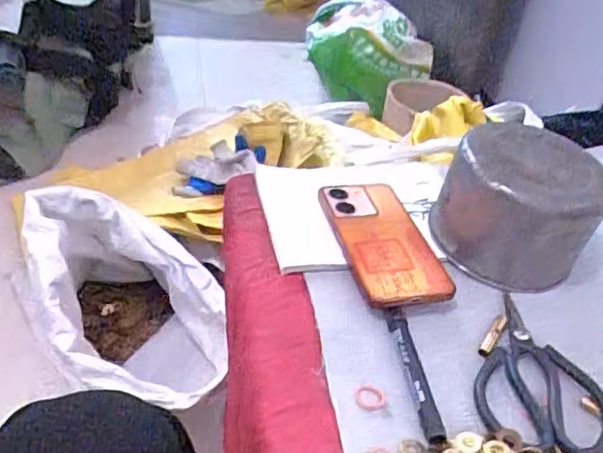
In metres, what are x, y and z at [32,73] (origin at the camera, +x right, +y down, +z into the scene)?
(-0.481, -0.274, 1.063)

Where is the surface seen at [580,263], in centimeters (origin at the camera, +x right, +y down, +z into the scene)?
(25.1, 3.3, 52.5)

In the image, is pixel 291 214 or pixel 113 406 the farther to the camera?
pixel 291 214

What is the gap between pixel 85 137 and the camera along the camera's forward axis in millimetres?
1225

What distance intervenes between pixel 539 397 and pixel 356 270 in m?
0.165

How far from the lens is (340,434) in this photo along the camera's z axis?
1.264ft

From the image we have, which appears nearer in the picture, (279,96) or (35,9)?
(35,9)

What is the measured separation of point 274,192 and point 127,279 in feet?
1.435

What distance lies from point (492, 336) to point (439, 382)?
6.9cm

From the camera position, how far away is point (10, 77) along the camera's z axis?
1.079 metres

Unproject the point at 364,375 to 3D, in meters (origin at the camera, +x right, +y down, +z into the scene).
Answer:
(0.046, 0.107, 0.425)

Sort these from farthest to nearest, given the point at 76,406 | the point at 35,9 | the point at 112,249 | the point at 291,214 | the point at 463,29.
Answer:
the point at 463,29, the point at 35,9, the point at 112,249, the point at 291,214, the point at 76,406

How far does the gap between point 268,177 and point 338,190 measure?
0.076 m

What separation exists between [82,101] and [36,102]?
0.083 metres

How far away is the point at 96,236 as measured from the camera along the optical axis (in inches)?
30.34

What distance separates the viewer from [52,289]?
673 mm

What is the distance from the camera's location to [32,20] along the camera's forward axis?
944 millimetres

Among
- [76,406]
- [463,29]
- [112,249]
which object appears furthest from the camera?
[463,29]

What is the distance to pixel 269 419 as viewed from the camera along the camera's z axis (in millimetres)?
400

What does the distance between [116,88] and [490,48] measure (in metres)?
0.963

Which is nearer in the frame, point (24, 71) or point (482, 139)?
point (482, 139)

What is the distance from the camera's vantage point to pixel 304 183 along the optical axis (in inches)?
23.23

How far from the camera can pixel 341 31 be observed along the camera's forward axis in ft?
4.270
